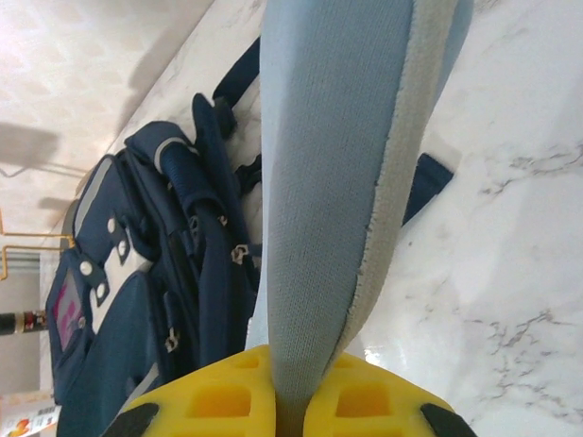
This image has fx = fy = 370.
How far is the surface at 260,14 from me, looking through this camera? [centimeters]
35.9 centimeters
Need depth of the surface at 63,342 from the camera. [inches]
17.6 inches
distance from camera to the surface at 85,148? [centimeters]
59.6 centimeters
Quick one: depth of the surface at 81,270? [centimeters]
41.3 centimeters
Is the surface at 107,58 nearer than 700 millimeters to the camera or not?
Yes
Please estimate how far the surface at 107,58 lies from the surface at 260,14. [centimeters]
21.8 centimeters
